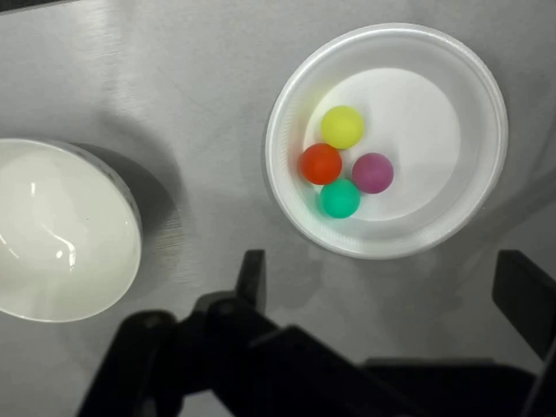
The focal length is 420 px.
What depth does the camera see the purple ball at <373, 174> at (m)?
0.383 m
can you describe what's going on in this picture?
a camera looks down at a grey surface with two white dishes on it. the one on the right holds a few small colourful balls bunched together, and the shiny one on the left is partly cut off by the edge. dark gripper parts show along the bottom.
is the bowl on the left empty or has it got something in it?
it's empty
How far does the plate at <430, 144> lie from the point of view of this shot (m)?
0.406 m
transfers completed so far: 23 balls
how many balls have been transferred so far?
23 balls
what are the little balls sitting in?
a white plastic bowl
